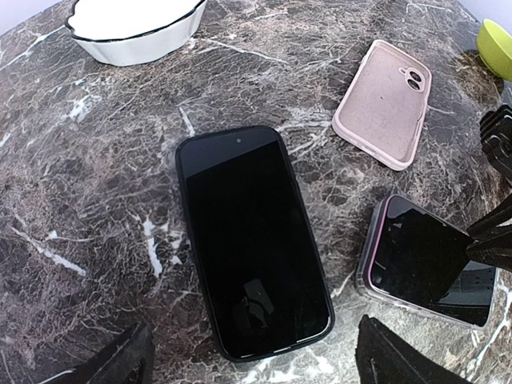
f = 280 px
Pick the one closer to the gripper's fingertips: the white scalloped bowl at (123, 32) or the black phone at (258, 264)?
The black phone.
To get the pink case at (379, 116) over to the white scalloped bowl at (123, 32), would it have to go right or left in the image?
Left.
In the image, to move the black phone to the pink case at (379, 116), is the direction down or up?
Up.
